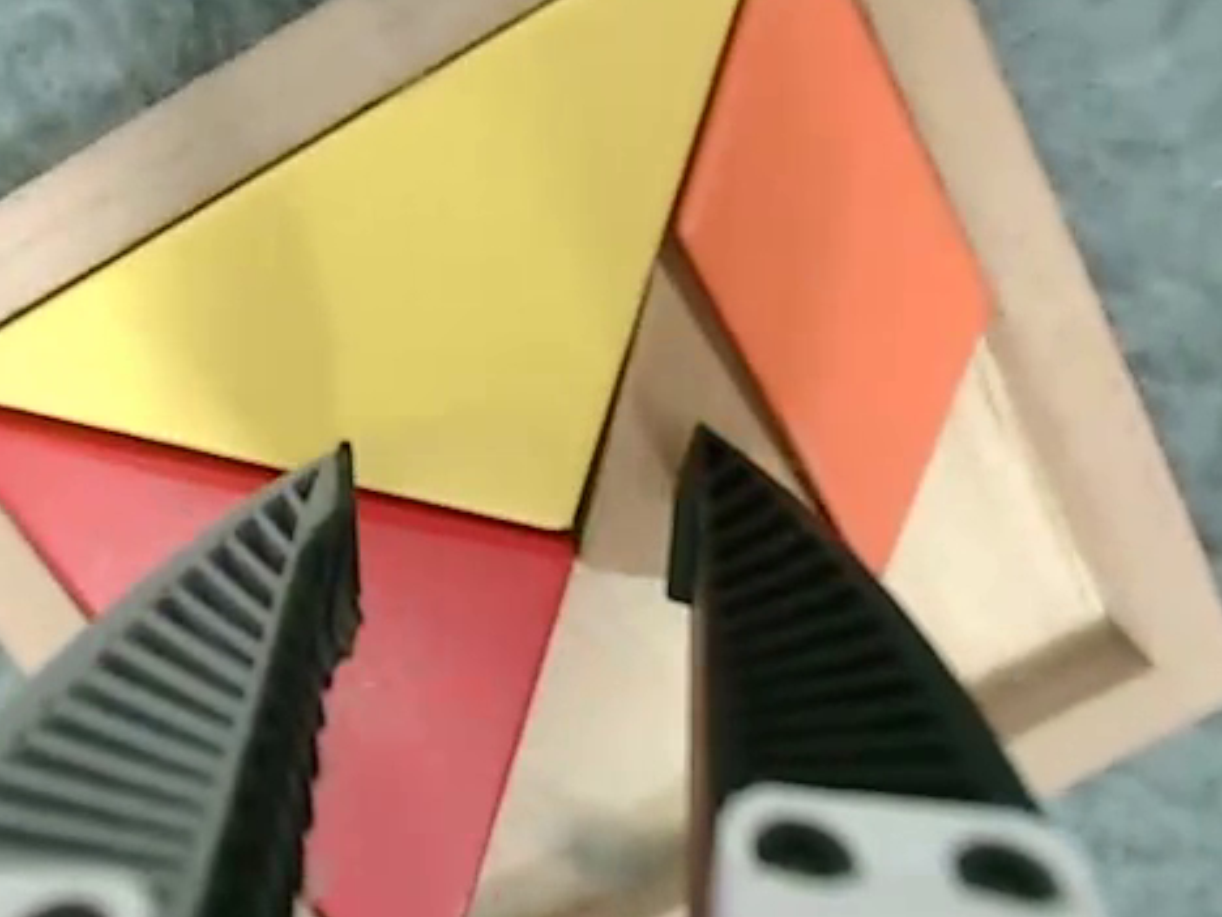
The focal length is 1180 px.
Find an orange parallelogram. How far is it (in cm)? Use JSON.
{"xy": [826, 306], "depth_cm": 11.8}
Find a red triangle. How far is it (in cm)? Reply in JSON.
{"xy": [437, 698], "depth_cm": 12.8}
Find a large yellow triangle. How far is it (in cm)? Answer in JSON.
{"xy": [411, 283], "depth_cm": 11.4}
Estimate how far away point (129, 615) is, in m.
0.097
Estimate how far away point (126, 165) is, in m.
0.111
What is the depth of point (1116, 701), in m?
0.137
